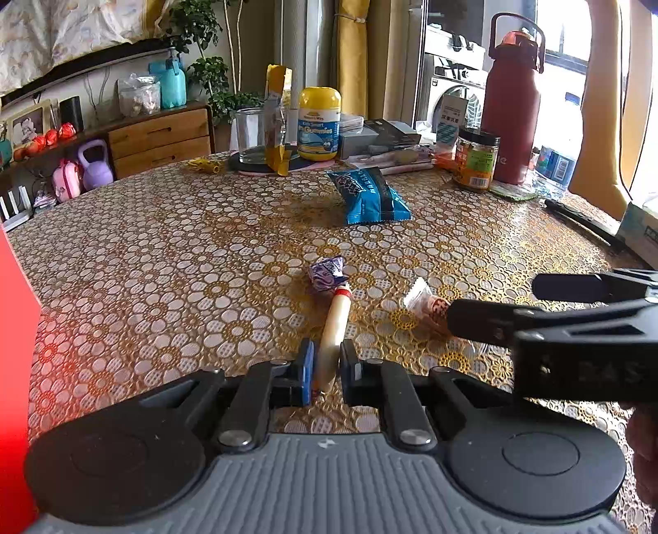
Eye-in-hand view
Which lies at a shorter distance from the camera: point x=92, y=169 or point x=168, y=225? Use a full sentence.
=> Of point x=92, y=169 and point x=168, y=225, nearest the camera position is point x=168, y=225.
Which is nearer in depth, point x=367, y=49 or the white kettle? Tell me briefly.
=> I can't find the white kettle in this picture.
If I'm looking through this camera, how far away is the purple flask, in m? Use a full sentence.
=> I'd need a view that shows the purple flask, and this one doesn't.
Locate a yellow pouch and estimate the distance from the camera (m).
=> x=276, y=123, 0.360 metres
what's the real distance point x=121, y=222 to the tall red flask at x=512, y=107
Use m. Use a full sentence.
=> The segment joining point x=121, y=222 and the tall red flask at x=512, y=107 has a length of 0.564 metres.
